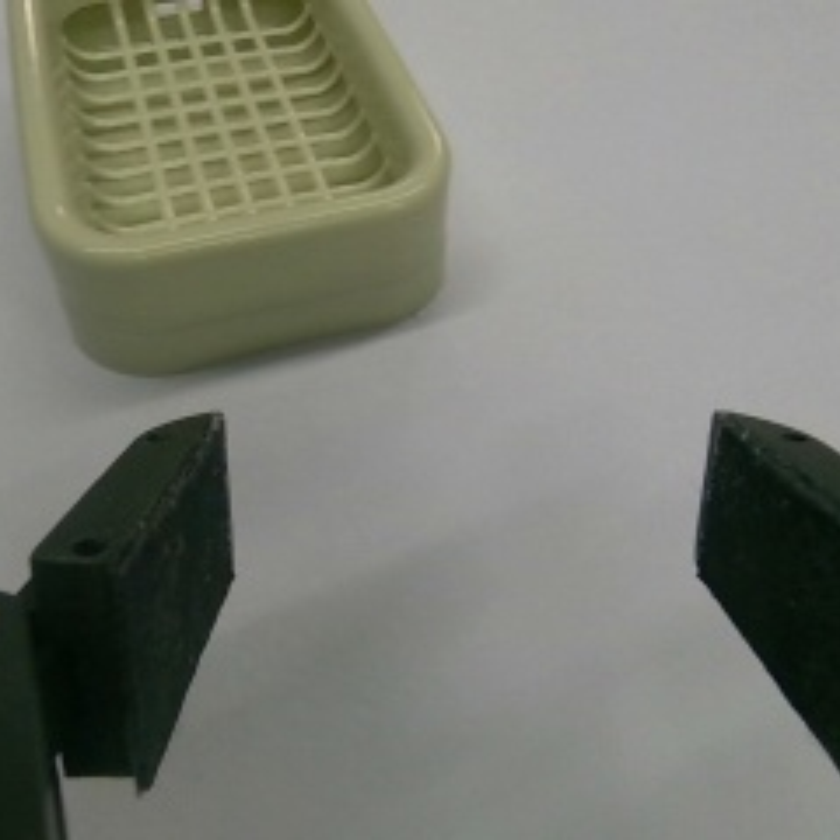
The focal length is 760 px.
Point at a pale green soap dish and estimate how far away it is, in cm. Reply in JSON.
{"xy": [239, 148], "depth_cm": 17.8}
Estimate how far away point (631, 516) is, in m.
0.148
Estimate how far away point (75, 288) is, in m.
0.146
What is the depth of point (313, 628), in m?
0.133
